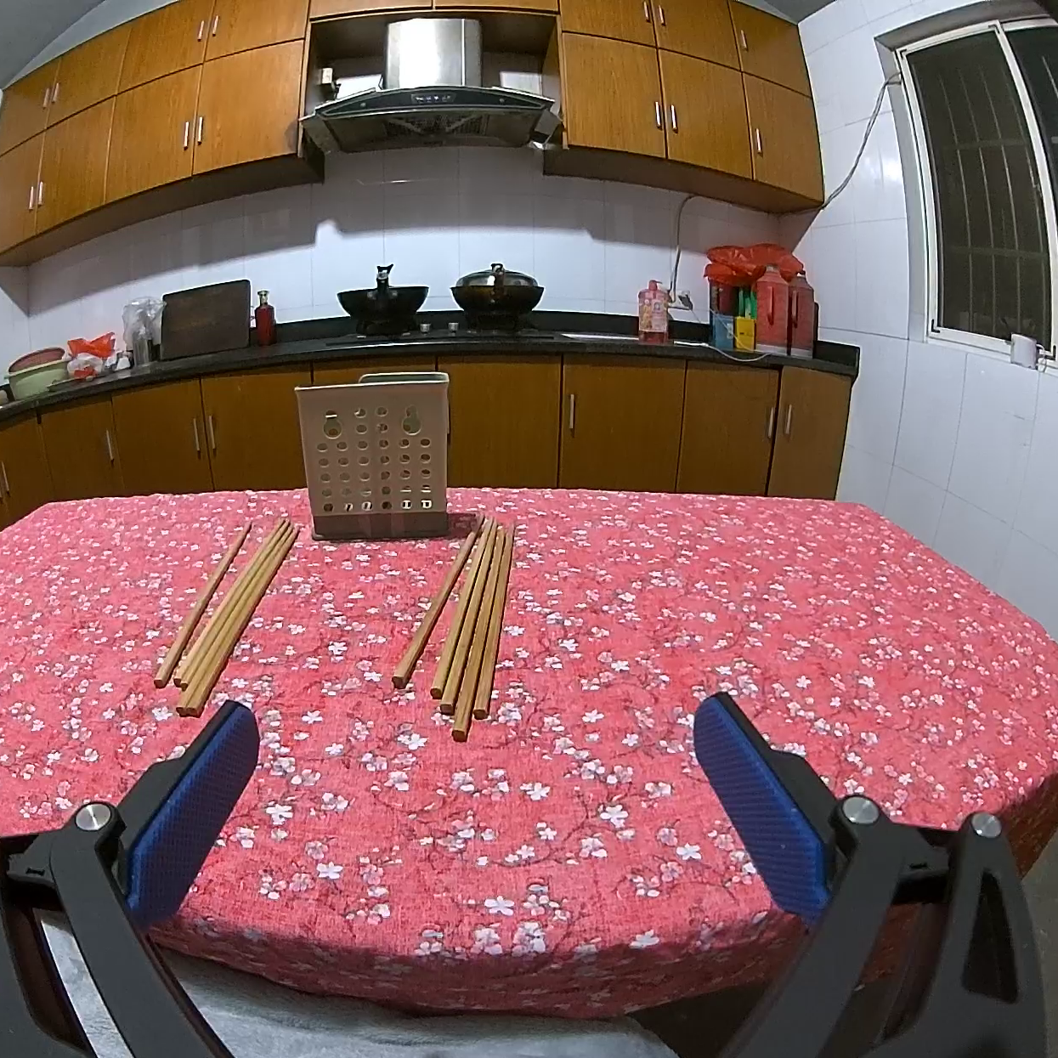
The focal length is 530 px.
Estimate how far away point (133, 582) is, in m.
0.394
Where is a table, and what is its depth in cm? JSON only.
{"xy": [819, 681], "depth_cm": 27.5}
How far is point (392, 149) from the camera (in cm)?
162.3
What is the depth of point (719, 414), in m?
1.585
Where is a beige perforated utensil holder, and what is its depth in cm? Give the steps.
Pixel: (377, 464)
Opposite edges: (304, 456), (446, 454)
Apparent size = sqrt((446 - 304)^2 + (456 - 454)^2) = 142 px
Real size ≈ 12.8 cm
Depth = focal length * real size / apparent size = 530 * 12.8 / 142 = 47.8 cm
